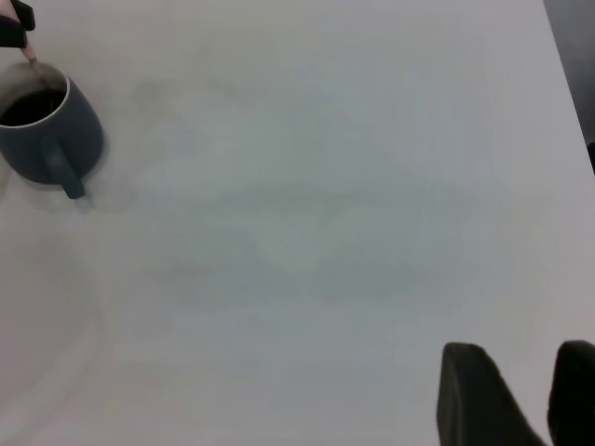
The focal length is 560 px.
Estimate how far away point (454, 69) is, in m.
0.63
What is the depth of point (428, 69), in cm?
63.0
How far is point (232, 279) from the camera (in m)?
0.50
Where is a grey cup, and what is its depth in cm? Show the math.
Position in the image: (50, 131)
Edge pixels: (52, 66), (52, 184)
Size in pixels = 184 − 66 = 118 px
Actual size ≈ 10.8 cm
Depth = focal length × actual size ÷ size in pixels = 560 × 10.8 ÷ 118 = 51.3 cm
